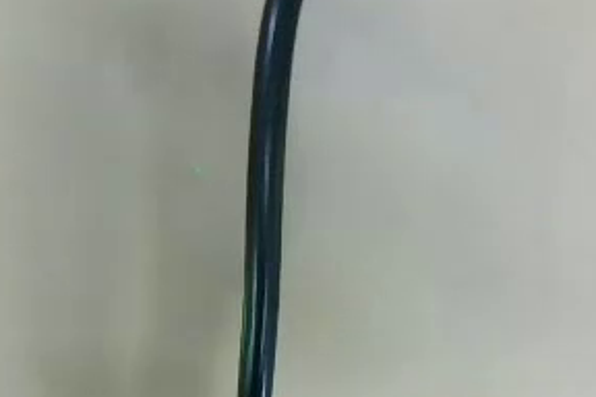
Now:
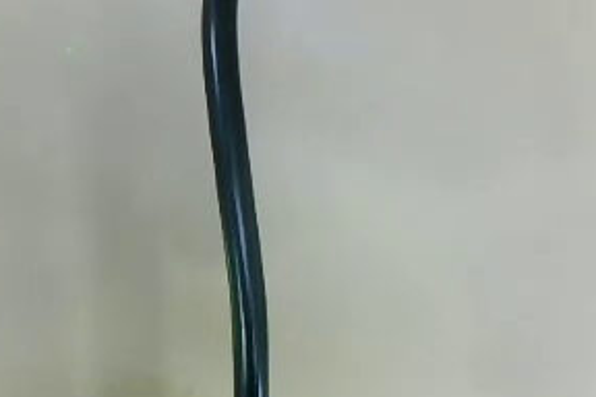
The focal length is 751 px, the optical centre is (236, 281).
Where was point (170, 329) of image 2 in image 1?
out of view
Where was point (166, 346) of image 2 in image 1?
out of view
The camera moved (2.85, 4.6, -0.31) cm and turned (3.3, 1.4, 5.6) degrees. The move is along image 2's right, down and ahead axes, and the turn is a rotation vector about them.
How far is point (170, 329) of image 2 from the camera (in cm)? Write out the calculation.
In image 1: out of view, so can't triangulate
Depth ≈ 23.5 cm
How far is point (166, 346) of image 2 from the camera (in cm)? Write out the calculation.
In image 1: out of view, so can't triangulate
Depth ≈ 23.6 cm
